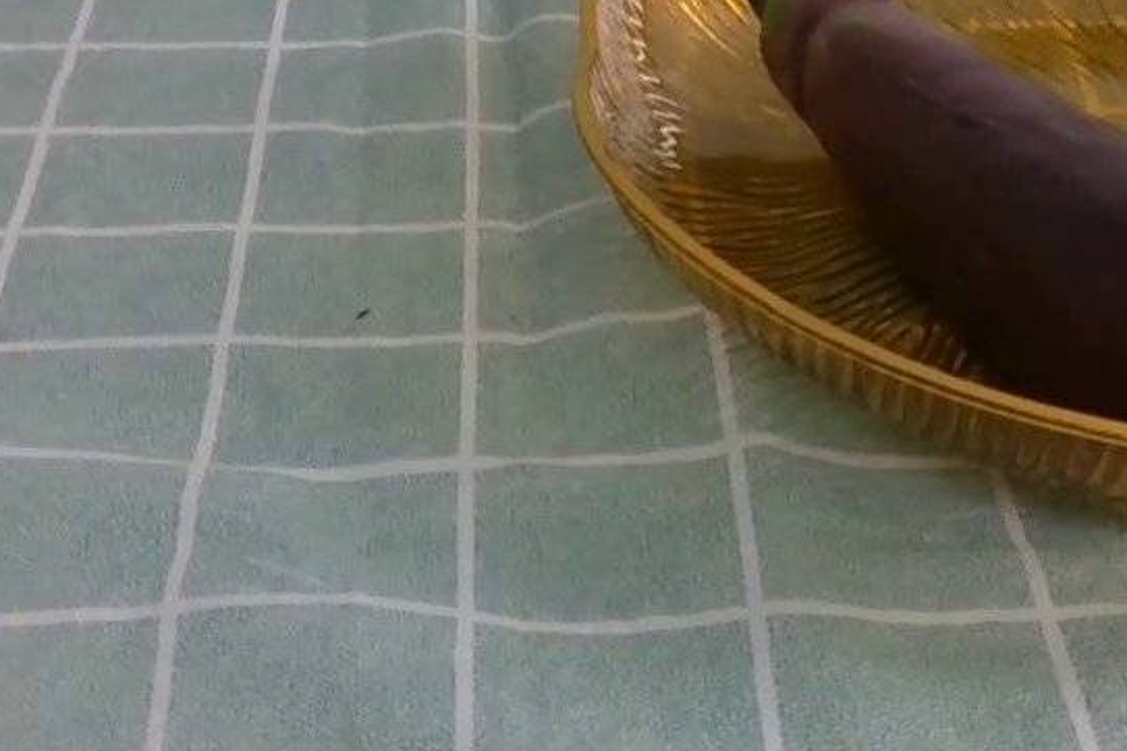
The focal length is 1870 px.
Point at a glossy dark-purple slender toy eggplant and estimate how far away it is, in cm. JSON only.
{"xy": [1111, 274], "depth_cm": 30.6}
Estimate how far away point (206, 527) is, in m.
0.311
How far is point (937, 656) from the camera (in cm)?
29.2
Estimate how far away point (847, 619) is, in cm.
29.8
